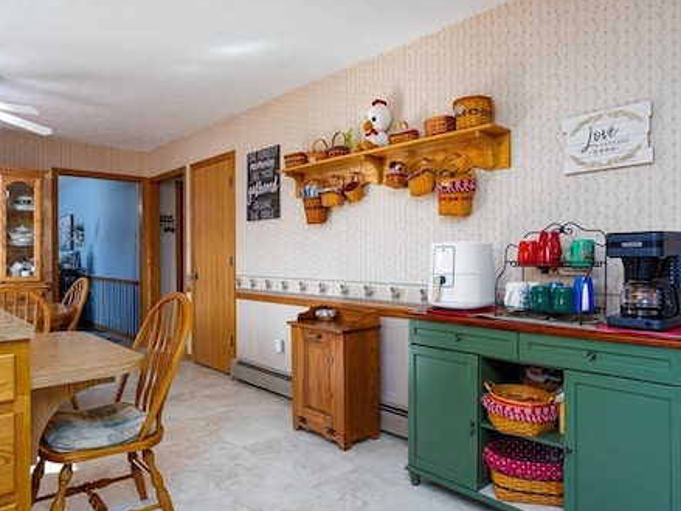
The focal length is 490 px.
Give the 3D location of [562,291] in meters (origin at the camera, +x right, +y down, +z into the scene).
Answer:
(0.94, 0.15, 2.06)

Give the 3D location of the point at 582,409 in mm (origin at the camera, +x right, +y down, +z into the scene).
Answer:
(908, 576, 1809)

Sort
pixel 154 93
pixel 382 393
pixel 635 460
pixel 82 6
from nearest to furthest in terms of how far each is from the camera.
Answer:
1. pixel 635 460
2. pixel 82 6
3. pixel 382 393
4. pixel 154 93

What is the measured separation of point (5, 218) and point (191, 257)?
168cm

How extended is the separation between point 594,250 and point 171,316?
189 cm

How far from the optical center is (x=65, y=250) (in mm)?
8723

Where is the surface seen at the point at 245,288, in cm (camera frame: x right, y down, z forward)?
(-85, 30, 449)

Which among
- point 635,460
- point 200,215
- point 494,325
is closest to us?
point 635,460

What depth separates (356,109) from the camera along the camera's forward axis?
340cm

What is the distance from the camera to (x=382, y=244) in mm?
3212

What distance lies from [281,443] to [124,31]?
2557mm

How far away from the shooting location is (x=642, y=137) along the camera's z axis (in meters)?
2.06

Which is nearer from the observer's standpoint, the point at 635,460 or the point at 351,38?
the point at 635,460

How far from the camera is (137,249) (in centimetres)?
647

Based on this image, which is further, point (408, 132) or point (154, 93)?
point (154, 93)

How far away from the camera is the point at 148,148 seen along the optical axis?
588 cm

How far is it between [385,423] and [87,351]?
188 cm

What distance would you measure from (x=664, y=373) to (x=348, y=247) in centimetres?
217

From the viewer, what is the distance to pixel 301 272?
12.7 ft

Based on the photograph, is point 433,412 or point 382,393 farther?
point 382,393

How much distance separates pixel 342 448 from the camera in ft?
9.38

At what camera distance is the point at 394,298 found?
312cm

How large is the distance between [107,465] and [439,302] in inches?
78.8
